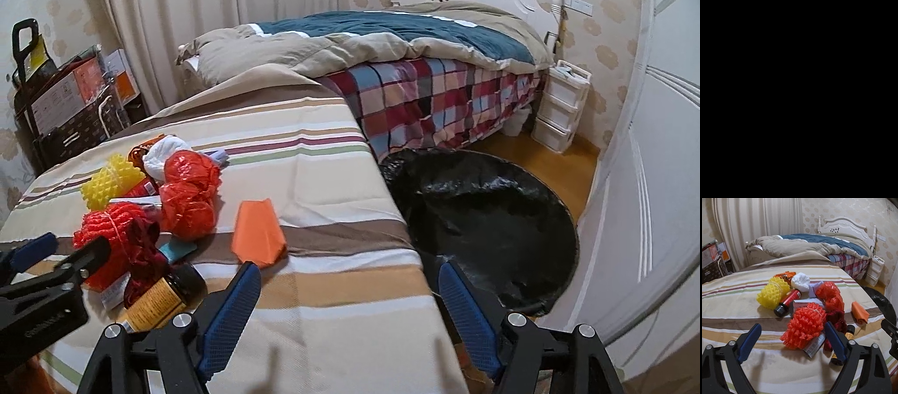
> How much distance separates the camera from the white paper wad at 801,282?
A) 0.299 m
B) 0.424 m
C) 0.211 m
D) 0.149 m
C) 0.211 m
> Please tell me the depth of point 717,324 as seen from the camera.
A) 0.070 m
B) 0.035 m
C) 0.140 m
C) 0.140 m
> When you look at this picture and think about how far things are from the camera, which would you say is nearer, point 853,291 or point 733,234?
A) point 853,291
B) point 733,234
A) point 853,291
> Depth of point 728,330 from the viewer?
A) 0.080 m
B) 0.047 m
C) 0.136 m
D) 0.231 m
C) 0.136 m
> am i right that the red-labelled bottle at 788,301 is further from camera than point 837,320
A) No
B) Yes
B) Yes
